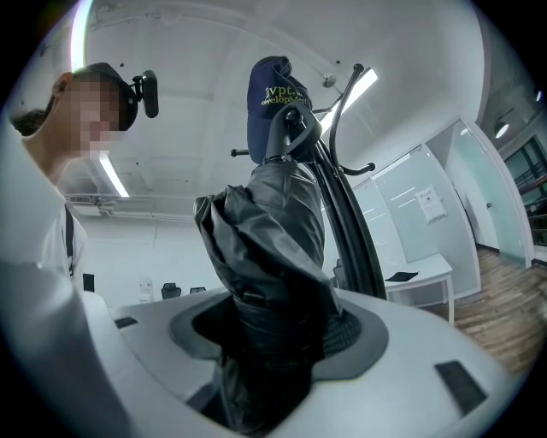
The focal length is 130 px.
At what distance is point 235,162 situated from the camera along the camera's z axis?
10.036 feet

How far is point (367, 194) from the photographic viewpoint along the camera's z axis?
2153 millimetres

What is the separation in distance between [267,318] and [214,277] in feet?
12.05

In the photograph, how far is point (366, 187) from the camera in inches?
86.19

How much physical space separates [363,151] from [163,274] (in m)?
5.55

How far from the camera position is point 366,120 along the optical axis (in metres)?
1.79

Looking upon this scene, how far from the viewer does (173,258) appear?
2.83 m

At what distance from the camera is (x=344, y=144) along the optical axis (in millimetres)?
2365

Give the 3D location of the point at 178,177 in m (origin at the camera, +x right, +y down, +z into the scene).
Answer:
(-2.638, -1.167, 2.930)

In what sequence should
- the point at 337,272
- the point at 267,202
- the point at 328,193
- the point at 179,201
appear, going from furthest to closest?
the point at 179,201
the point at 337,272
the point at 328,193
the point at 267,202

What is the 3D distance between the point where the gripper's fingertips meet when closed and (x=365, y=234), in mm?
161

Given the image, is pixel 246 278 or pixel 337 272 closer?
pixel 246 278

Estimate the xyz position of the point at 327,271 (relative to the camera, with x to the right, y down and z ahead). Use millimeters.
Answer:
(1224, 1193, 2768)

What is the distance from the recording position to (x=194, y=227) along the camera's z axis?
3269 millimetres

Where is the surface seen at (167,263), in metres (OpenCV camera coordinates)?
(-2.855, 1.150, 2.724)

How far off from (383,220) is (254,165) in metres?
3.18

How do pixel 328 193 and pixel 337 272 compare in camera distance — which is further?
pixel 337 272

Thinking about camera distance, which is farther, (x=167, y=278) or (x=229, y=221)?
(x=167, y=278)

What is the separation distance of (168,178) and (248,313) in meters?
4.18

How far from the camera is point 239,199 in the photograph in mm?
89

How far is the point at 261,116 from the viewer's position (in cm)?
17.4

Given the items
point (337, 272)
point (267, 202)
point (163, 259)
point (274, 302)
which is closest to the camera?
point (274, 302)

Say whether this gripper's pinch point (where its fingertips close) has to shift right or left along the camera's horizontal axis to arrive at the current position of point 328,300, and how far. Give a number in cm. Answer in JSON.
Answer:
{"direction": "right", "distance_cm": 4.0}

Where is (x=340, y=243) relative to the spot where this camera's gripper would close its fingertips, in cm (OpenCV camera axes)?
(11.5, -1.5, 9.2)

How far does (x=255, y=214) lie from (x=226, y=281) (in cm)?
4.8

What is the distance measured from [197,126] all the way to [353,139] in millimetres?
3146

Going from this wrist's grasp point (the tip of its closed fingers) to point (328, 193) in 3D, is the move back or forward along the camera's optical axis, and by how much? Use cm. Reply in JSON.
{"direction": "forward", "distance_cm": 11.3}
